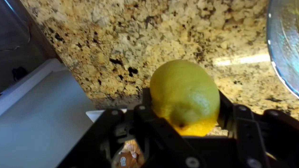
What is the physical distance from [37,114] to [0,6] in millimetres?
1149

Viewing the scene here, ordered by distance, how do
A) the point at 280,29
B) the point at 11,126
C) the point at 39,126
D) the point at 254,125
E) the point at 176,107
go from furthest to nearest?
the point at 11,126, the point at 39,126, the point at 280,29, the point at 176,107, the point at 254,125

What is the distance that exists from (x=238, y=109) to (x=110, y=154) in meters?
0.09

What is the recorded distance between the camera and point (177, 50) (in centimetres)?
31.8

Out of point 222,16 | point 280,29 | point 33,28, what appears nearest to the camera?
point 280,29

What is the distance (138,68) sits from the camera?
0.37 meters

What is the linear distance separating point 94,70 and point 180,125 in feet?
1.09

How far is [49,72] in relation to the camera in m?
1.81

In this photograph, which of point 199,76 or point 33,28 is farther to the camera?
point 33,28

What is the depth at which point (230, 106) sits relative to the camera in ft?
0.43

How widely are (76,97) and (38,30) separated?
2.863 ft

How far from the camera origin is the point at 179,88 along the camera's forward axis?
12.7 cm

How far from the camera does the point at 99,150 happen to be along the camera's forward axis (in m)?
0.08

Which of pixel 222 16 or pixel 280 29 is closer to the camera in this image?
pixel 280 29

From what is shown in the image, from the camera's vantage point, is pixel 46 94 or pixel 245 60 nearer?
pixel 245 60

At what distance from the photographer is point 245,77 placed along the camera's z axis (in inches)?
12.35

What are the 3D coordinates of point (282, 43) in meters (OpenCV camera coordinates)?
(0.136, -0.041, 0.179)

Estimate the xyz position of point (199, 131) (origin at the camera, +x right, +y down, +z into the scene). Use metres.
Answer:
(0.037, 0.035, 0.128)

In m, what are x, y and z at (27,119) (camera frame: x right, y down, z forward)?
(-0.931, 0.273, 1.328)

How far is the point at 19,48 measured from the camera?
1.95 metres

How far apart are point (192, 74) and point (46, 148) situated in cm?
120.6

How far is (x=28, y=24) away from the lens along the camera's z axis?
1686mm

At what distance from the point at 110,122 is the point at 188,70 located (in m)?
0.07
